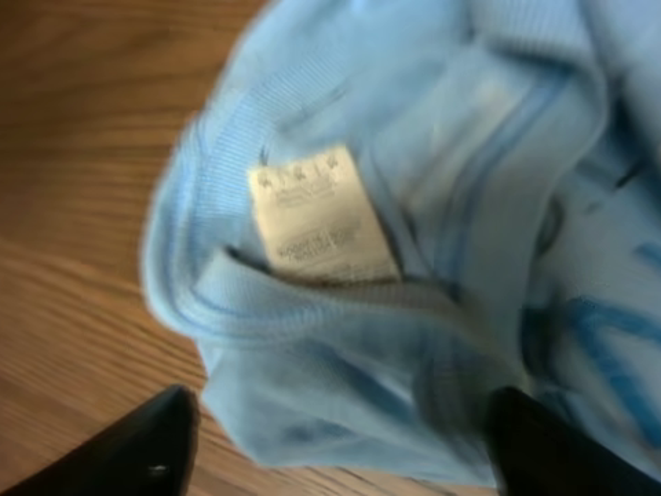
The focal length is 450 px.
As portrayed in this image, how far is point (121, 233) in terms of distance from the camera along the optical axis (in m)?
0.22

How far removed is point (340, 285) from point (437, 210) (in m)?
0.04

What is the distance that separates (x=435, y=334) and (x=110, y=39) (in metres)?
0.20

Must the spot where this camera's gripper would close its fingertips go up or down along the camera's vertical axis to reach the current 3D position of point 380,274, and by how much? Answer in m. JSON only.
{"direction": "up", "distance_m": 0.025}

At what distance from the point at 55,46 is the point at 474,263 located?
232mm

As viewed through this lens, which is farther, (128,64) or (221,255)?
(128,64)

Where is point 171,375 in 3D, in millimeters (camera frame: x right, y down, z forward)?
(-74, 60, 211)

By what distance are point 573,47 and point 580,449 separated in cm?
13.1

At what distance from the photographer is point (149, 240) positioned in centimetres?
19.4

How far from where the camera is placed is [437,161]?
156 mm

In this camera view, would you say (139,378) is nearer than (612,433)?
No

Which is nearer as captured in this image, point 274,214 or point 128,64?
point 274,214

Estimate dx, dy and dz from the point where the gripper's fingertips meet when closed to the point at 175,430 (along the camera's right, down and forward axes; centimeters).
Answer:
(-3.2, 0.0, -1.0)

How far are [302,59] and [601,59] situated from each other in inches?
4.04

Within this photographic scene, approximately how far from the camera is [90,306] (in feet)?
0.74

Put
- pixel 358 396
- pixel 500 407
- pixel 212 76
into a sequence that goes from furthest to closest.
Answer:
pixel 212 76 > pixel 358 396 > pixel 500 407

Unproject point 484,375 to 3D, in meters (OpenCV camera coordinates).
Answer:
(0.048, 0.040, 0.139)

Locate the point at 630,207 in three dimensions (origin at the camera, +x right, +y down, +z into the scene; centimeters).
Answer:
(9.7, -1.3, 14.1)

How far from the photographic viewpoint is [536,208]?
0.15 meters

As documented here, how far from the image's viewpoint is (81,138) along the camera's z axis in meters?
0.23

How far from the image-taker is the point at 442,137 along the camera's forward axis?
0.16 metres

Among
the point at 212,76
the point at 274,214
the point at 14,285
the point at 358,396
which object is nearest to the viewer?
the point at 358,396

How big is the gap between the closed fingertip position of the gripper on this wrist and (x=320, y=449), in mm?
65

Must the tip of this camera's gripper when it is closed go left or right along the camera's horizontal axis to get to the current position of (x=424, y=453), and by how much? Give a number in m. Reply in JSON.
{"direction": "right", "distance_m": 0.027}

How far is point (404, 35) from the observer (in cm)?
16.0

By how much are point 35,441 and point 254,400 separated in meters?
0.17

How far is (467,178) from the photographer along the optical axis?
15.2 cm
